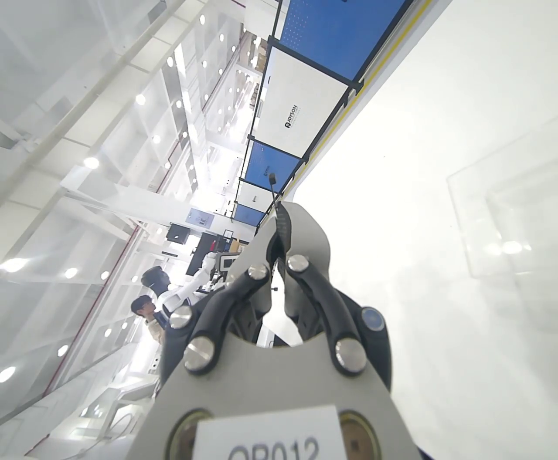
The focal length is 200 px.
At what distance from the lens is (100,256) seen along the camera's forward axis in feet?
12.257

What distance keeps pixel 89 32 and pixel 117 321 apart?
17.426 ft

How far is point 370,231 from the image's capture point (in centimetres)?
32.6

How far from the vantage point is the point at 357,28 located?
161.4 cm

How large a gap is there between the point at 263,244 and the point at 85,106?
4.205 meters

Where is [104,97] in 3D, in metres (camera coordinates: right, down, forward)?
(-2.772, -1.744, 2.864)

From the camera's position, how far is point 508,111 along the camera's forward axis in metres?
0.186

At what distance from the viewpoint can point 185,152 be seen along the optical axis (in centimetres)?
496.5

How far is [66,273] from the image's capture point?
124.14 inches

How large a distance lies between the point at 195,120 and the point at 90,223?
301.8 centimetres

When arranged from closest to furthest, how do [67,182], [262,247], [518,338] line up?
1. [262,247]
2. [518,338]
3. [67,182]

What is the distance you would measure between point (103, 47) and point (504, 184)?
4.654 metres

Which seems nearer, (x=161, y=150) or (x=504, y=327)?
(x=504, y=327)

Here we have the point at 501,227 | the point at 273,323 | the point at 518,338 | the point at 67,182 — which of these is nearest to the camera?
the point at 518,338

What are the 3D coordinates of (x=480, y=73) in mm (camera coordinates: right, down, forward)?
(222, -167, 228)

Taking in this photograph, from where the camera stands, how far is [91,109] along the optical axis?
9.048 ft

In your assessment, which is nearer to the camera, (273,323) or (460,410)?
(460,410)

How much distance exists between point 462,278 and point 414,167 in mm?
163

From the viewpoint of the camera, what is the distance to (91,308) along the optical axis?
3799 mm

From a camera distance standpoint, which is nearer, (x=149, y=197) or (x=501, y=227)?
(x=501, y=227)

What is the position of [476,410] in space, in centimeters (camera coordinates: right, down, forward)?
(13.1, 13.9, 13.7)

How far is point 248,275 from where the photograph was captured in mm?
83

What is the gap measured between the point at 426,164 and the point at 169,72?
516.2 cm
